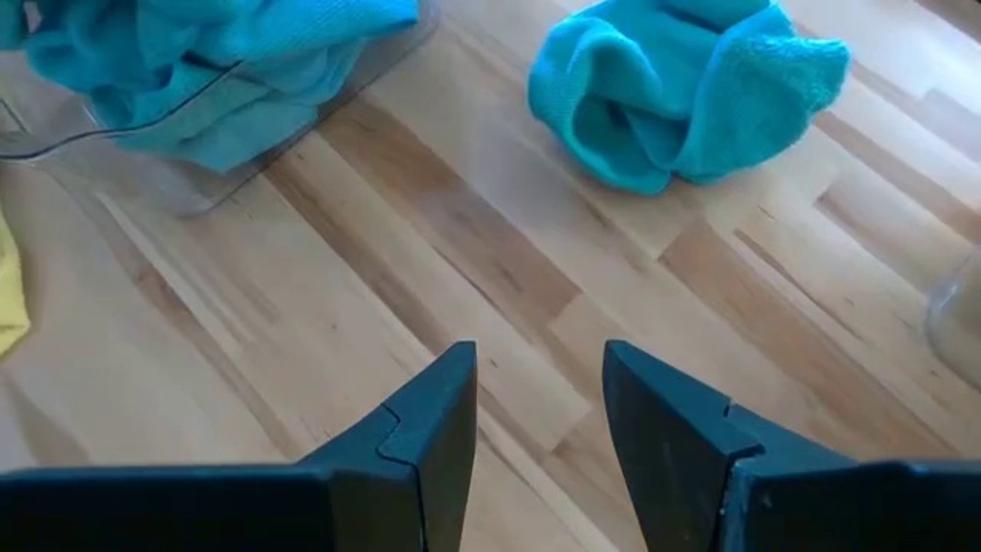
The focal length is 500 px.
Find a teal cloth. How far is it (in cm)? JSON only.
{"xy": [679, 85], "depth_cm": 26.1}
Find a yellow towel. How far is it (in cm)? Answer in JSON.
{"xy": [16, 324], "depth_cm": 29.8}
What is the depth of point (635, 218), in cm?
30.2
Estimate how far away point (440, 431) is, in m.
0.07
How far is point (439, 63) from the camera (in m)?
0.33
